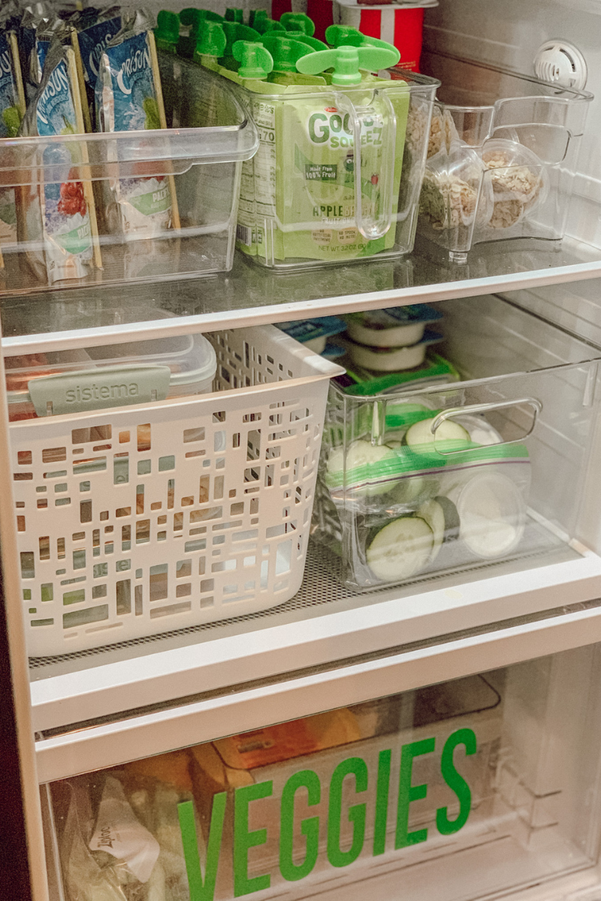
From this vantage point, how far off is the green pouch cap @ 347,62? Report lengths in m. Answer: 0.822 m
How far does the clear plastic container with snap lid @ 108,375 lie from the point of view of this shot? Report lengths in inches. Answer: 31.9 in
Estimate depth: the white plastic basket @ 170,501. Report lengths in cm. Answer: 87.5 cm
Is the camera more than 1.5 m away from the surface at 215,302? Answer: No
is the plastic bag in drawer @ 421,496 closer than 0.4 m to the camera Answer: No
